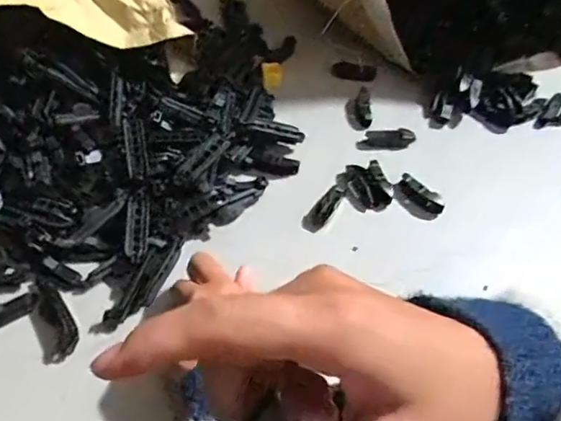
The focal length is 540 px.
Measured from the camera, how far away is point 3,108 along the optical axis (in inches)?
19.35

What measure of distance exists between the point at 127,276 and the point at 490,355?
0.32m

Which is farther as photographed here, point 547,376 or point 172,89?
point 172,89

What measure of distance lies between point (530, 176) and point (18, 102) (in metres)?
0.54

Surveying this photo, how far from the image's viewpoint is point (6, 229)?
17.77 inches

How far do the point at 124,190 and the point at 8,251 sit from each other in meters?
0.11

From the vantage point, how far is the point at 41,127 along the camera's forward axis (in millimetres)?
502

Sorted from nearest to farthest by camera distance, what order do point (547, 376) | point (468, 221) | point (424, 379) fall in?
1. point (424, 379)
2. point (547, 376)
3. point (468, 221)

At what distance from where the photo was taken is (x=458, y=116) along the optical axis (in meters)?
0.61

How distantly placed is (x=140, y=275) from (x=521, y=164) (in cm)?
43.1

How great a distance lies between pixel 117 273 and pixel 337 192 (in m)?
0.22

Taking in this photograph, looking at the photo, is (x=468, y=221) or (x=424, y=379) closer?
(x=424, y=379)

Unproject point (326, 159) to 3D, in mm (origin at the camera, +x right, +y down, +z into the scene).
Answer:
(48, -54, 569)

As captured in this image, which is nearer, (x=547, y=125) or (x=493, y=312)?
(x=493, y=312)

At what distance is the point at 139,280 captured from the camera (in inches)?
17.60

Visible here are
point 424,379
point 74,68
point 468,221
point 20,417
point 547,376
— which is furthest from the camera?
point 468,221

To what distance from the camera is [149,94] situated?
0.56 m

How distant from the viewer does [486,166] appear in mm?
609

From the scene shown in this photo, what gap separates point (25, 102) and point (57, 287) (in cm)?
18.5

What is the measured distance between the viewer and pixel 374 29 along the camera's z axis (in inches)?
25.66

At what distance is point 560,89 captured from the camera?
2.106 feet

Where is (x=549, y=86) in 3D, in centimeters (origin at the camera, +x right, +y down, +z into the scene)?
(31.6, -14.6, 64.5)

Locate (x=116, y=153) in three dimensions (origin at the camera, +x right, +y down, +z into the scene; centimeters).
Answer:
(-15.8, -5.5, 51.2)
